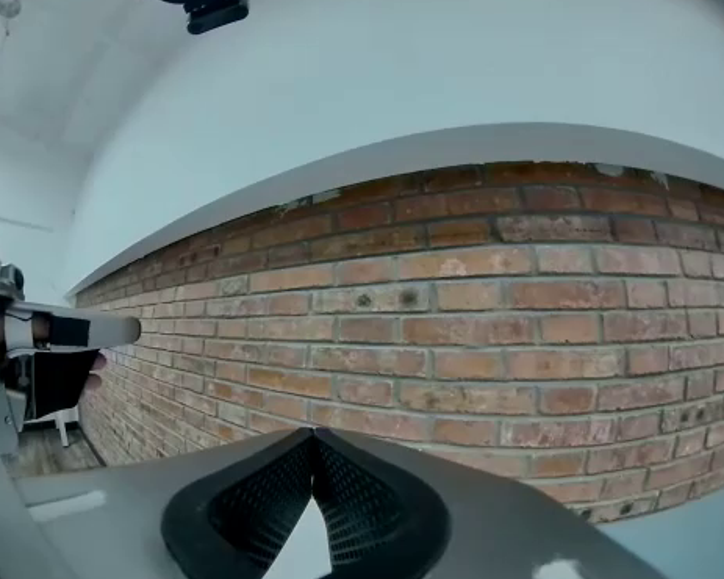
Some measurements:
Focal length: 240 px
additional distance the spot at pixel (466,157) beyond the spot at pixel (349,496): 30.2 centimeters
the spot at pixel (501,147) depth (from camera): 34.1 centimeters
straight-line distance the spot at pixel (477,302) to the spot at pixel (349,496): 39.0 centimeters
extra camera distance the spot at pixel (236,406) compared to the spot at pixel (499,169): 7.6 centimeters
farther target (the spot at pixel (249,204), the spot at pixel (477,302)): the spot at pixel (249,204)
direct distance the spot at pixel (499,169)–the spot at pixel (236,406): 78.7 centimeters
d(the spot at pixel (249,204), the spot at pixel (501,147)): 49.0 centimeters
